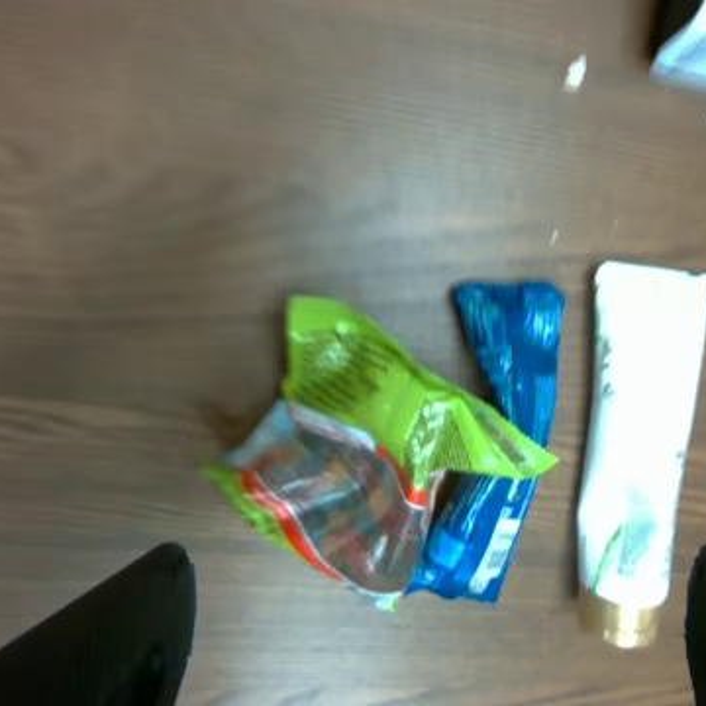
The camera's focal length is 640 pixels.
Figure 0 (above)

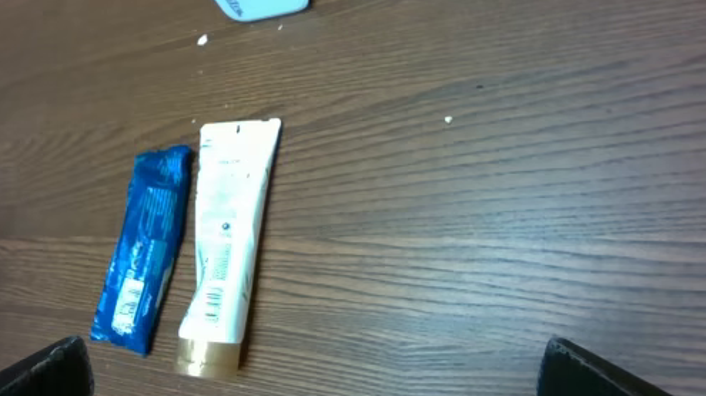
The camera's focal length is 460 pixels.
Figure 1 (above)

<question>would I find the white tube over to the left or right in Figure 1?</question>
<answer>left</answer>
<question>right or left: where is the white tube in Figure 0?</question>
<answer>right</answer>
